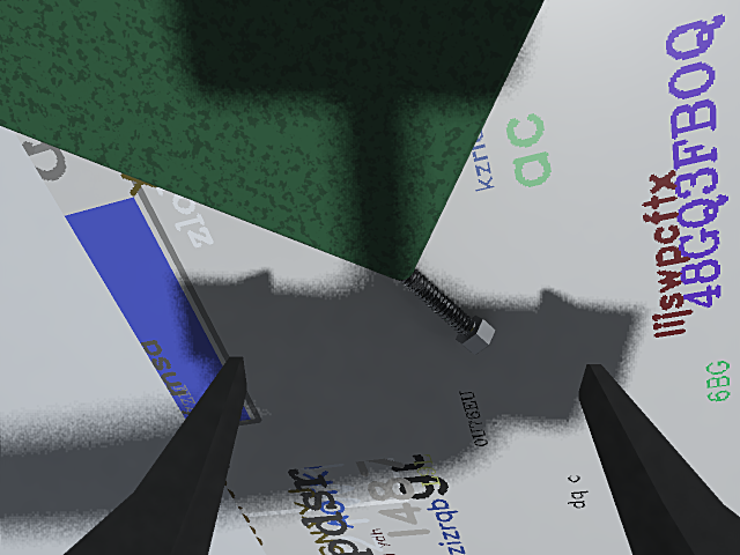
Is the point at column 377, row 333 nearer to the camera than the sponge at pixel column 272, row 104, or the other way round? The sponge at pixel column 272, row 104.
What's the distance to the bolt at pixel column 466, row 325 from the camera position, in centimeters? 16.6 cm.
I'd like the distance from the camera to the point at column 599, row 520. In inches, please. 8.2 in.
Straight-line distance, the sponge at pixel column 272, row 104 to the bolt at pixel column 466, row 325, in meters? 0.084 m.
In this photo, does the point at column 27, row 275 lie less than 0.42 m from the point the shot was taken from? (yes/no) Yes.
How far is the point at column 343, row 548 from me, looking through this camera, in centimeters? 23.7 cm.
